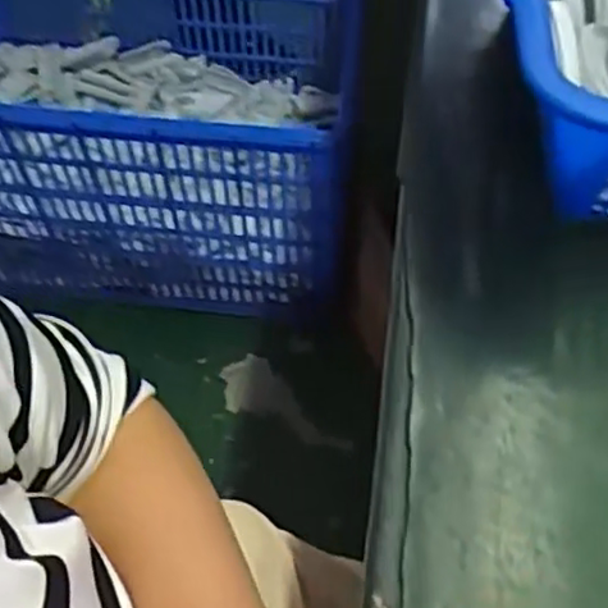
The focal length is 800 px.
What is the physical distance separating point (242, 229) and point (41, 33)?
19.14 inches

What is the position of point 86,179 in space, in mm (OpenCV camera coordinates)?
(-270, -150, 1031)

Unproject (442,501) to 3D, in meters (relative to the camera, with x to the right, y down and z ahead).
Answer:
(0.064, 0.092, 0.359)

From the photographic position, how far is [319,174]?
1033 millimetres

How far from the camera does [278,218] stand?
1085 millimetres

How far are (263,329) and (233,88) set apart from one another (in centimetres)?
39.8

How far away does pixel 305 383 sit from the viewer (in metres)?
1.18

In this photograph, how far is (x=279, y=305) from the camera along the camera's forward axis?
1234 millimetres

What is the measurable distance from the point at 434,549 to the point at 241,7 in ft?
3.57

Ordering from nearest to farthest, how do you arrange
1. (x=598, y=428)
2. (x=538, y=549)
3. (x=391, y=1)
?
(x=538, y=549)
(x=598, y=428)
(x=391, y=1)

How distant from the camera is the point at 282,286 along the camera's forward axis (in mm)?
1178

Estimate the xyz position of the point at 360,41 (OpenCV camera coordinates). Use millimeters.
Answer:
(93, -414, 1334)

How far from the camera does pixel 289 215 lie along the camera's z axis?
1.09 meters

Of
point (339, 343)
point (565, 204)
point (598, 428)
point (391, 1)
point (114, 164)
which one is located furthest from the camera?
point (391, 1)

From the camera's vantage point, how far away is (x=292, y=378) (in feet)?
3.88

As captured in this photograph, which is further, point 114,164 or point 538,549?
point 114,164

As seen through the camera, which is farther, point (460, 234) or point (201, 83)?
point (201, 83)

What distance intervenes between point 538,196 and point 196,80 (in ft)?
3.10

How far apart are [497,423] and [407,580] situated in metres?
0.09

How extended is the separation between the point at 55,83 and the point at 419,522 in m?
1.13

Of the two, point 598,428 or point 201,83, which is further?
point 201,83

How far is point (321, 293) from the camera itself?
117.8 centimetres

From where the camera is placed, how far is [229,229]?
1.11 meters
